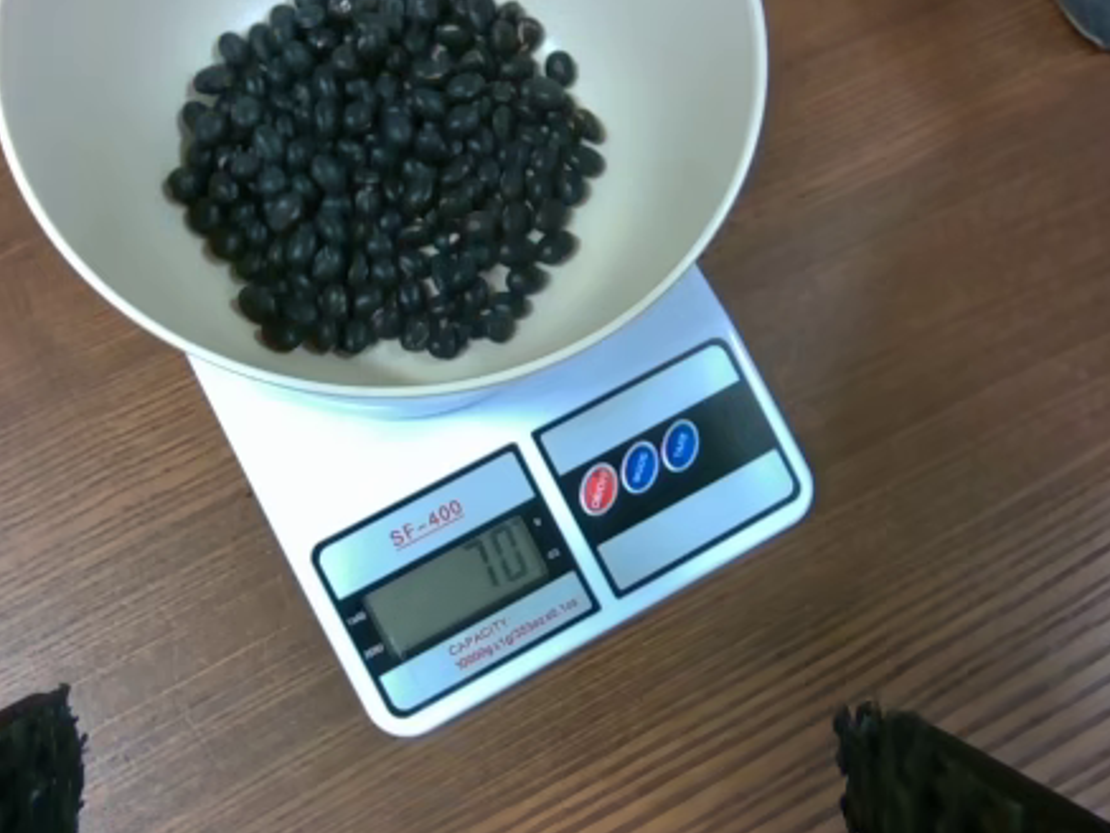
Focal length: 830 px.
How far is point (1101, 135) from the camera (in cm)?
30.4
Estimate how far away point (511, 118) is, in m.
0.239
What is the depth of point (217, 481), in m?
0.259
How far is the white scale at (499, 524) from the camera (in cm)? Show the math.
True size ≈ 15.1 cm
Edges: (288, 559), (735, 335)
Size in pixels = √((735 - 288)² + (559 - 335)²) = 500 px
Depth = focal length · true size / size in pixels = 830 · 15.1 / 500 = 25.1 cm
